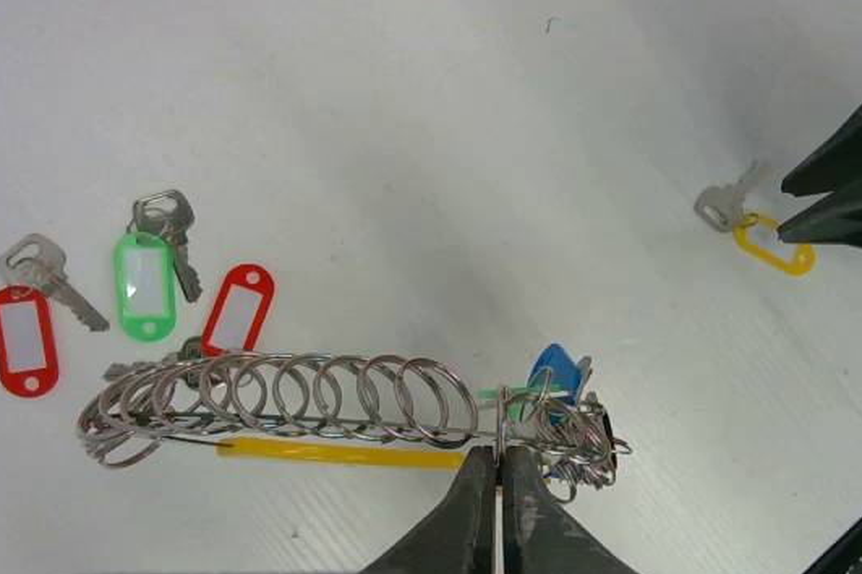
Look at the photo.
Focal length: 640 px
Query: Listing them right to left as the camera sees them, which should I name first, the green tag at pixel [145, 265] or the silver key at pixel [720, 205]?
A) the silver key
B) the green tag
Result: A)
Query: Which side, right or left, should the arm veer to deliberately nudge the green tag at pixel [145, 265]?
A) right
B) left
Result: B)
Query: Panning which way, left or right, would be sensible if you want the yellow tag at pixel [802, 260] centred in the shot?
A) left
B) right
Result: B)
Query: If you stood opposite the camera facing the lens, which side is the yellow tag at pixel [802, 260] on, left or right?
A) left
B) right
Result: A)
